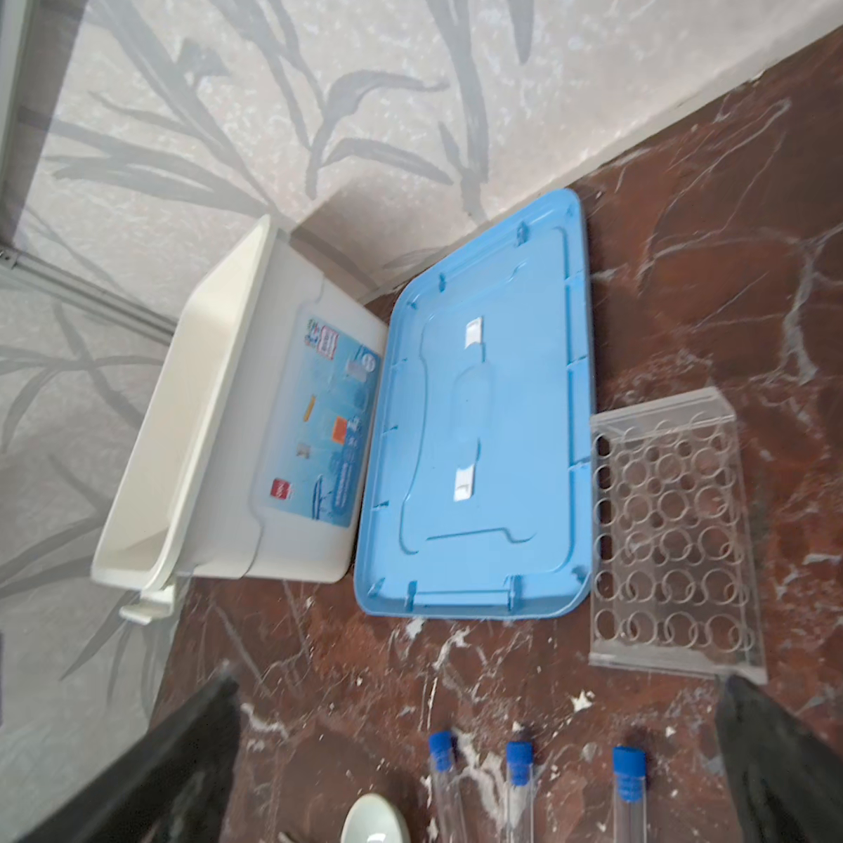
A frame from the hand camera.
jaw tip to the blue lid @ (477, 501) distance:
288 mm
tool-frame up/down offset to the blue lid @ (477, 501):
down: 136 mm
